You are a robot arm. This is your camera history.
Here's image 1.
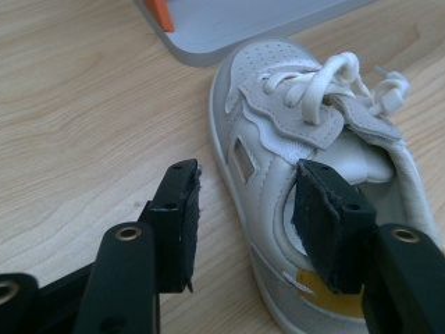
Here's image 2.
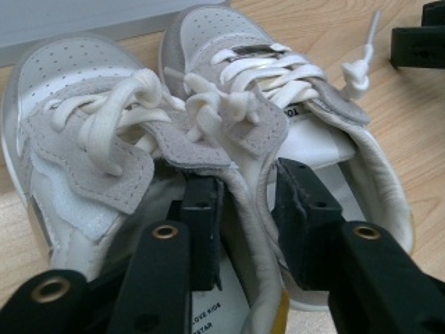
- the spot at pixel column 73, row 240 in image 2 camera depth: 8 centimetres.
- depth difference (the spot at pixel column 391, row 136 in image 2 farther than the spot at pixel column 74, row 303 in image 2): 14 centimetres.
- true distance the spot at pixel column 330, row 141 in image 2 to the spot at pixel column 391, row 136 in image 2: 10 centimetres.
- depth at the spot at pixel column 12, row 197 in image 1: 16 centimetres.
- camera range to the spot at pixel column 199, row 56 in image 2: 13 centimetres.
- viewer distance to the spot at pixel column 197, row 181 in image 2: 9 centimetres.
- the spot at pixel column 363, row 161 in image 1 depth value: 10 centimetres.
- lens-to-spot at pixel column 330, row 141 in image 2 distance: 12 centimetres.
